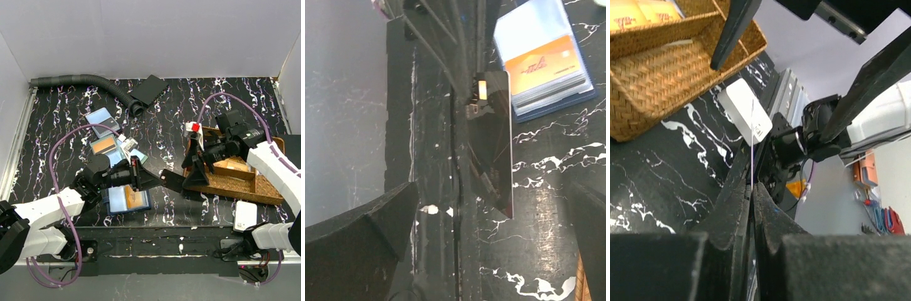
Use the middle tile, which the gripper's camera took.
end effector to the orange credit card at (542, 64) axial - 21.1 centimeters
